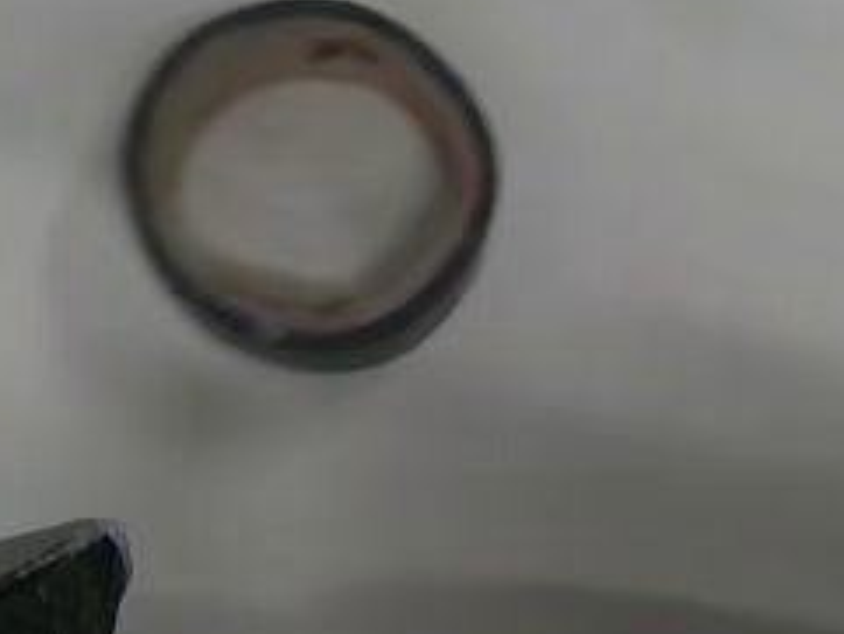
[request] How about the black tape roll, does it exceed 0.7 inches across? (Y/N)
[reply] Y
